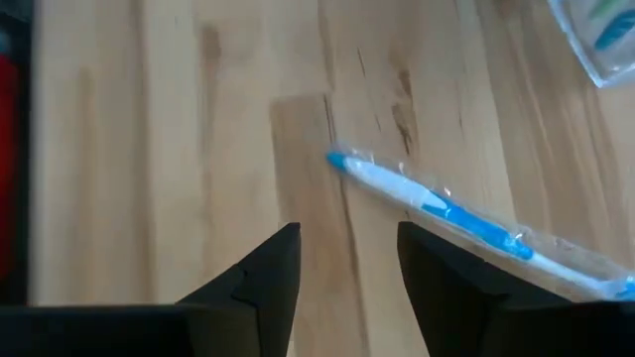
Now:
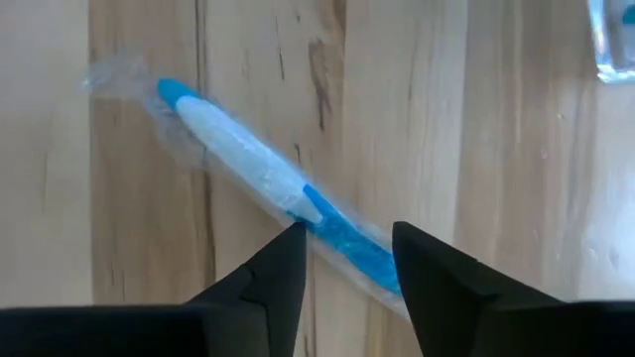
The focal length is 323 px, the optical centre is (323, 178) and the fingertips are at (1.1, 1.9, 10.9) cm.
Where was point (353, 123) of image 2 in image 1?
[427, 146]
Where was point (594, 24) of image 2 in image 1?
[577, 53]
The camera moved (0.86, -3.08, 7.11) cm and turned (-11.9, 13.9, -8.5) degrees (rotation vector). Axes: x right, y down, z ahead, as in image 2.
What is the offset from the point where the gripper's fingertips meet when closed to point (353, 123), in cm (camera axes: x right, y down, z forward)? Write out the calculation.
Same point in image 1: (427, 146)
Lens distortion: small
With the camera's turn undone = (427, 146) rotated by (11.9, -13.9, 8.5) degrees = (356, 89)
Shift in y = 89 - 123 = -34 px
Pixels from centre = 89 - 178 = -89 px
Depth = (focal length * move down - pixels from centre * move ahead) / shift = (323 * (-3.08) - (-89) * 7.11) / (-34) = (-994.84 - (-632.79)) / (-34) = -362.05 / (-34) = 10.6 cm
Right of the camera = (x - centre x) * depth / focal length = (353 - 323) * 10.6 / 323 = 1.0 cm
Down from the camera = (y - centre y) * depth / focal length = (123 - 178) * 10.6 / 323 = -1.8 cm
Offset = (right, down, depth) - fingertips = (1.0, -1.8, 10.6) - (1.1, 1.9, 10.9) = (-0.1, -3.7, -0.3) cm
If I closed now, would that point be between the fingertips? no
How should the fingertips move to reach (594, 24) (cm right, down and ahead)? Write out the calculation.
Same point in image 1: (577, 53)
Lens distortion: small
With the camera's turn undone = (577, 53) rotated by (11.9, -13.9, 8.5) degrees = (503, 28)
Shift in x = 503 - 594 = -91 px
Pixels from centre = 503 - 323 = 180 px
Depth = (focal length * move right - pixels from centre * move ahead) / shift = (323 * 0.86 - 180 * 7.11) / (-91) = (277.78 - 1279.8) / (-91) = -1002.02 / (-91) = 11.0 cm
Right of the camera: about 9.4 cm
Down from the camera: about -5.3 cm
Offset = (right, down, depth) - fingertips = (9.4, -5.3, 11.0) - (1.1, 1.9, 10.9) = (8.3, -7.2, 0.1) cm
If I closed now, would that point be between the fingertips? no
